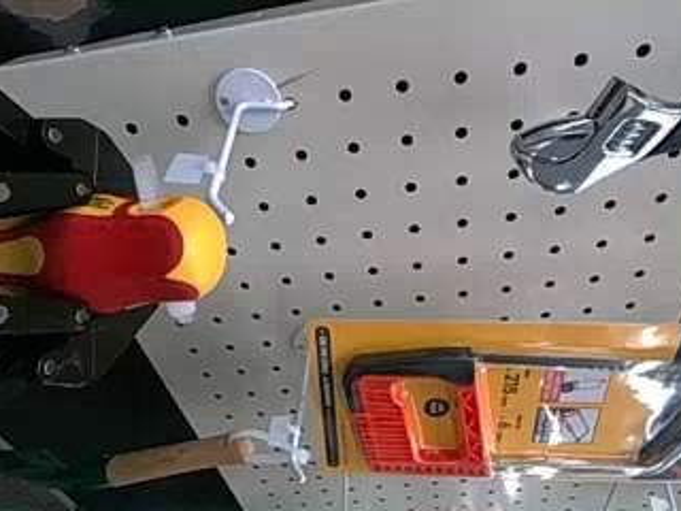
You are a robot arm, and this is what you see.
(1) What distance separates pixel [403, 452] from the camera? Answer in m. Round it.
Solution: 0.27 meters from the camera.
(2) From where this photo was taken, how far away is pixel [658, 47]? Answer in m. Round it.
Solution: Its depth is about 0.22 meters.
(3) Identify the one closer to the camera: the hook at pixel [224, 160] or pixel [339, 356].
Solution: The hook at pixel [224, 160] is closer.
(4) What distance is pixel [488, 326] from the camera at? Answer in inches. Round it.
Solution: 9 inches.
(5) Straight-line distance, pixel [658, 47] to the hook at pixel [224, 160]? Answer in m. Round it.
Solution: About 0.21 meters apart.
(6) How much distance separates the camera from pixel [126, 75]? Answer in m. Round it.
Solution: Approximately 0.23 meters.
